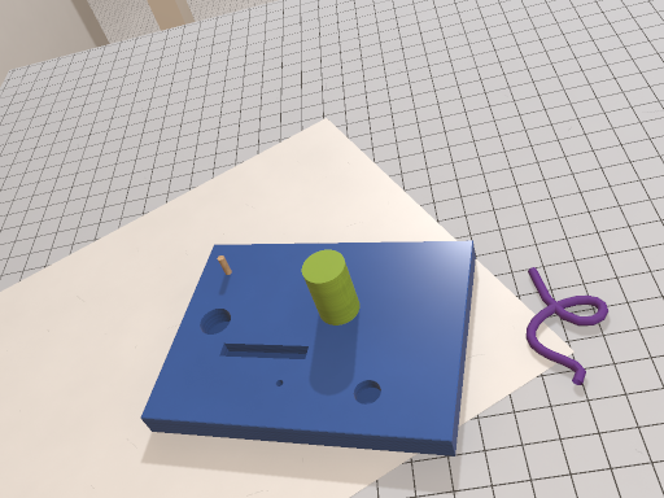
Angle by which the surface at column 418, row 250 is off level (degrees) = 0
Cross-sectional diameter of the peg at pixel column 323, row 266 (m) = 0.03
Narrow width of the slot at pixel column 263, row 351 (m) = 0.01
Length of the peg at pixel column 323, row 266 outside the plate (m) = 0.04
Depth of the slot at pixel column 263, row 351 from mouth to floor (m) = 0.01
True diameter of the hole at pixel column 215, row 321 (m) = 0.02
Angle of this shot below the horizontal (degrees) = 44
